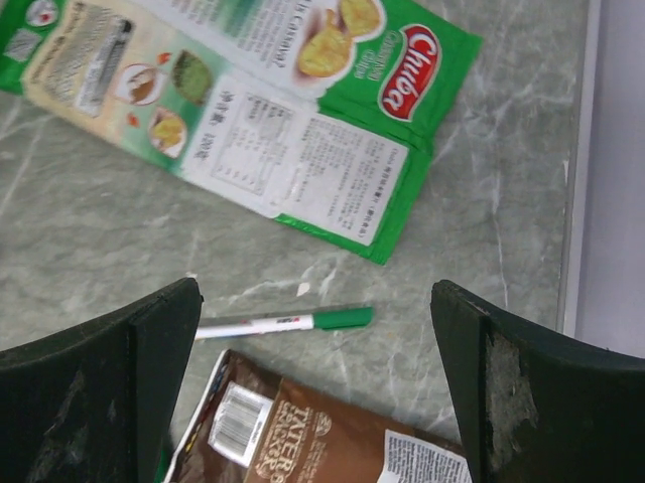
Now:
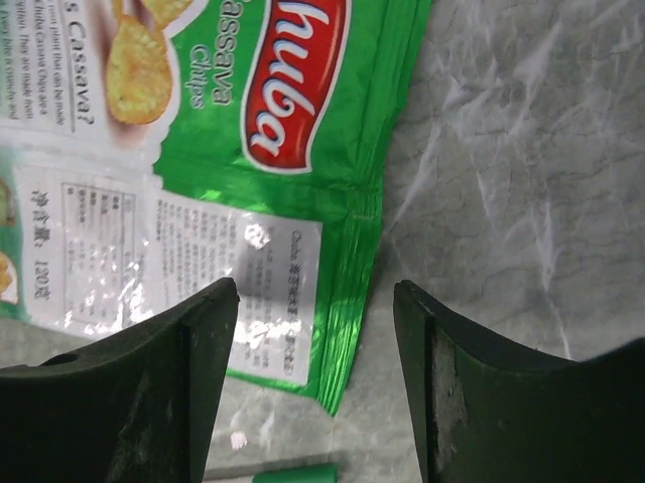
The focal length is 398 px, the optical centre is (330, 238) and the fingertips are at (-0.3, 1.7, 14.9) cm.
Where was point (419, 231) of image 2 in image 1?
[443, 172]
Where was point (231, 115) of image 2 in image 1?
[376, 85]
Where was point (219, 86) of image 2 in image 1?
[374, 71]
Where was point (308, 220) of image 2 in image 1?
[403, 145]
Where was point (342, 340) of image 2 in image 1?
[398, 219]
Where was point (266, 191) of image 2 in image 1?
[385, 126]
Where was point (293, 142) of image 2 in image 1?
[405, 106]
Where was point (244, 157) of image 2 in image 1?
[378, 106]
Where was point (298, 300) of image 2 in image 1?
[383, 188]
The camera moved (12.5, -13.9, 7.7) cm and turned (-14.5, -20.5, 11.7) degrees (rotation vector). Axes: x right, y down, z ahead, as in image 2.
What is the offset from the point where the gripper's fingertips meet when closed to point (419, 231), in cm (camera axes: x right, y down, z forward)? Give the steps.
Same point in image 1: (443, 172)
Lens distortion: small
With the camera's turn undone = (443, 172) rotated by (14.5, 20.5, -11.7) degrees = (610, -11)
Parallax in y = -11 - 231 = -242 px
Pixels from centre = -11 - 238 = -249 px
Depth = (focal length * move down - pixels from centre * move ahead) / parallax = (398 * (-13.9) - (-249) * 7.7) / (-242) = (-5532.2 - (-1917.3)) / (-242) = -3614.9 / (-242) = 14.9 cm
Right of the camera = (x - centre x) * depth / focal length = (419 - 330) * 14.9 / 398 = 3.3 cm
Down from the camera = (y - centre y) * depth / focal length = (231 - 238) * 14.9 / 398 = -0.3 cm
Offset = (right, down, depth) - fingertips = (3.3, -0.3, 14.9) - (-0.3, 1.7, 14.9) = (3.6, -2.0, 0.0) cm
Between the fingers? maybe
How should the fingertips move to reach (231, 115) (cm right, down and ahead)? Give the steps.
Same point in image 1: (376, 85)
Lens distortion: small
With the camera's turn undone = (376, 85) rotated by (14.5, 20.5, -11.7) degrees = (499, -98)
Parallax in x = 499 - 231 = 268 px
Pixels from centre = 499 - 330 = 169 px
Depth = (focal length * move right - pixels from centre * move ahead) / parallax = (398 * 12.5 - 169 * 7.7) / 268 = (4975 - 1301.3) / 268 = 3673.7 / 268 = 13.7 cm
Right of the camera = (x - centre x) * depth / focal length = (231 - 330) * 13.7 / 398 = -3.4 cm
Down from the camera = (y - centre y) * depth / focal length = (115 - 238) * 13.7 / 398 = -4.2 cm
Offset = (right, down, depth) - fingertips = (-3.4, -4.2, 13.7) - (-0.3, 1.7, 14.9) = (-3.1, -5.9, -1.2) cm
Between the fingers? no
